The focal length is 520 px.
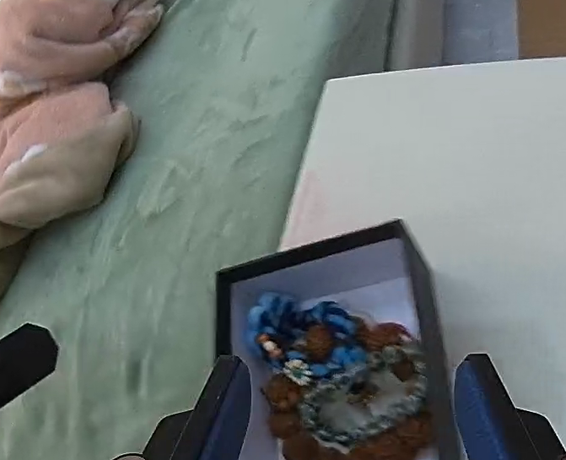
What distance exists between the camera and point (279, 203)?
37.2 centimetres

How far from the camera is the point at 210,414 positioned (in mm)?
96

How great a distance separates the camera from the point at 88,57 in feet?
1.692

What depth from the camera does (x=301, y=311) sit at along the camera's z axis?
28.5 cm

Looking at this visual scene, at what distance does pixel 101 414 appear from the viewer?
360 millimetres

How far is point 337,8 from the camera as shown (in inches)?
18.55

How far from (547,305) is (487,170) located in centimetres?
9.3

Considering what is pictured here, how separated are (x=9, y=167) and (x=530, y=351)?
0.474 metres

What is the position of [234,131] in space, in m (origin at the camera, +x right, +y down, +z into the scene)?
(-0.040, -0.081, 0.422)

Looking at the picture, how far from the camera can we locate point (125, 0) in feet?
1.856

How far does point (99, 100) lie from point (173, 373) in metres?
0.283

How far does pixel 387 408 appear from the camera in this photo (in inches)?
9.38

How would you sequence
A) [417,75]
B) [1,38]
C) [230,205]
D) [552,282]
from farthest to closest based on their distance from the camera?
1. [1,38]
2. [230,205]
3. [417,75]
4. [552,282]

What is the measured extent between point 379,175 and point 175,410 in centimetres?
20.5

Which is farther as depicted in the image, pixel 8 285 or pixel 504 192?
pixel 8 285

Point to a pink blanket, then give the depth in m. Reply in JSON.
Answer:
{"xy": [5, 196], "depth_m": 0.429}

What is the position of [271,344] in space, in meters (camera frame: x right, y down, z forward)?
(-0.007, 0.059, 0.265)

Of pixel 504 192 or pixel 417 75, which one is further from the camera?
pixel 417 75

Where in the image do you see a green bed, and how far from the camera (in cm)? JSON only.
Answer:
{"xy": [207, 128], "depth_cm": 44.4}

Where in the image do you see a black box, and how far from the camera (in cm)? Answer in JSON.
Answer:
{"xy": [423, 300], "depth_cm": 23.1}
